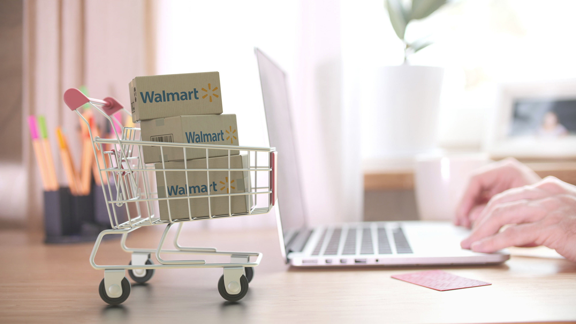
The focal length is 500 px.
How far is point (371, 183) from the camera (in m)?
0.757
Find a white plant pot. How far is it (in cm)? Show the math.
Location: (407, 109)
Edges: (399, 157), (414, 66)
Apparent size = √((414 - 399)² + (157 - 66)²) = 92 px
Actual size ≈ 13.6 cm
Distance from the camera = focal length · actual size / apparent size = 500 · 13.6 / 92 = 73.9 cm
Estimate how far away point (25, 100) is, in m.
0.767
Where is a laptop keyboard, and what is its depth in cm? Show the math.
Location: (364, 242)
Edges: (317, 243), (408, 242)
Apparent size = √((408 - 317)² + (243 - 242)²) = 91 px
Actual size ≈ 9.6 cm
Distance from the camera = focal length · actual size / apparent size = 500 · 9.6 / 91 = 52.7 cm
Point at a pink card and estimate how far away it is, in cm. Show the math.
Location: (439, 280)
Edges: (392, 276), (491, 283)
Apparent size = √((491 - 392)² + (283 - 276)²) = 99 px
Actual size ≈ 8.3 cm
Distance from the camera = focal length · actual size / apparent size = 500 · 8.3 / 99 = 41.9 cm
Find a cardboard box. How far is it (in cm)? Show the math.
Location: (189, 134)
Edges: (142, 140), (237, 131)
Apparent size = √((237 - 142)² + (140 - 131)²) = 95 px
Actual size ≈ 7.7 cm
Distance from the camera = focal length · actual size / apparent size = 500 · 7.7 / 95 = 40.5 cm
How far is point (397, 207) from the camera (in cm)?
86.3
